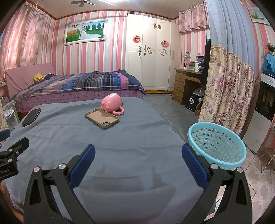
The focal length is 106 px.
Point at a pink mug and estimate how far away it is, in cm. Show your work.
Position in the image: (111, 104)
Edges: (100, 107), (122, 102)
Span in the image = sqrt((122 - 100)^2 + (107 - 102)^2) = 23 px
True span ≈ 9.5 cm
Distance from the camera = focal length * true span / span in the image = 106 * 9.5 / 23 = 43.8 cm
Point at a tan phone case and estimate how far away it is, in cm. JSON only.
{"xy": [102, 118], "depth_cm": 38.6}
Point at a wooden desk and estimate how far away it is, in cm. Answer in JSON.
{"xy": [184, 82], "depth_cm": 191.9}
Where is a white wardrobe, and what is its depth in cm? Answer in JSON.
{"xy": [151, 51], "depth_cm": 232.8}
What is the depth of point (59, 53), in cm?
216.3
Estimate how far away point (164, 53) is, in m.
2.41
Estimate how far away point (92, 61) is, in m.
2.60
